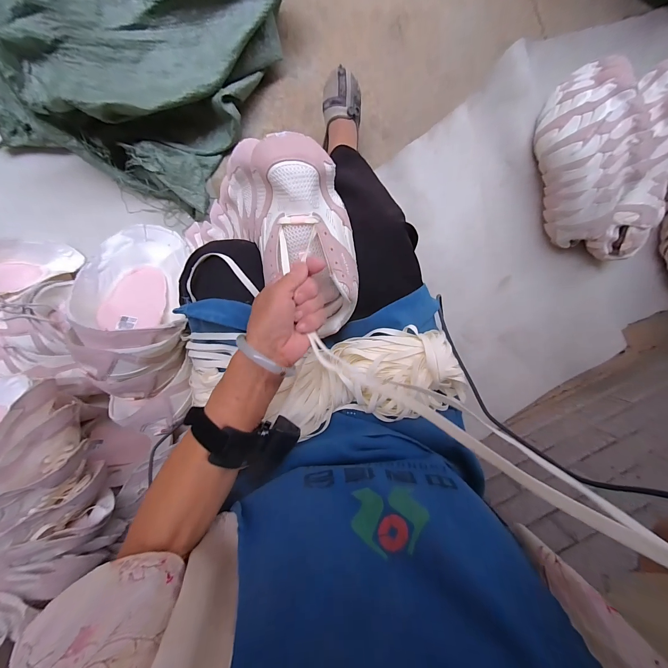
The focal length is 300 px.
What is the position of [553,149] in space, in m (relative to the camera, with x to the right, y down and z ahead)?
(0.508, -0.428, 0.688)

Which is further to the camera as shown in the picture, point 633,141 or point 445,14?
point 445,14

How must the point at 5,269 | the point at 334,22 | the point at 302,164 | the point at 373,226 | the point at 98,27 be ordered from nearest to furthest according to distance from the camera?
the point at 302,164 → the point at 373,226 → the point at 98,27 → the point at 5,269 → the point at 334,22

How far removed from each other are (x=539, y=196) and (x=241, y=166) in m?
0.777

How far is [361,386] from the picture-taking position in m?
0.376

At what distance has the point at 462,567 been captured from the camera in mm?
207

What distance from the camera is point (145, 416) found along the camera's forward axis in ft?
1.526

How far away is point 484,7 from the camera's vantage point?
0.756m

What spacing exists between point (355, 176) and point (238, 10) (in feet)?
1.445

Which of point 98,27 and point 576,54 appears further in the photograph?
point 576,54

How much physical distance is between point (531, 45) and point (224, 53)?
0.764m

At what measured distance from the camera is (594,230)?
26.90 inches

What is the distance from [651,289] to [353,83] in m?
1.000

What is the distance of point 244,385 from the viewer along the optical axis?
27.9 centimetres

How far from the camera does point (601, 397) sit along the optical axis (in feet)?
2.614

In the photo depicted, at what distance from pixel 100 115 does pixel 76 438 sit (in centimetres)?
60.7

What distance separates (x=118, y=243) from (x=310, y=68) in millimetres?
626

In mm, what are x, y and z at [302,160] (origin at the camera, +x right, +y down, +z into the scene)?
(-33, -186, 319)

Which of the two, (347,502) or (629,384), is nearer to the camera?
(347,502)

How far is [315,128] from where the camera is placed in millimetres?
710

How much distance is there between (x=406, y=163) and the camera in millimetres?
764

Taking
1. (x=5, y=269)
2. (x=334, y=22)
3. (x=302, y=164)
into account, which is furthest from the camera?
(x=334, y=22)

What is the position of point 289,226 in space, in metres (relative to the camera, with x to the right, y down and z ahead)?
(-0.051, -0.123, 0.338)
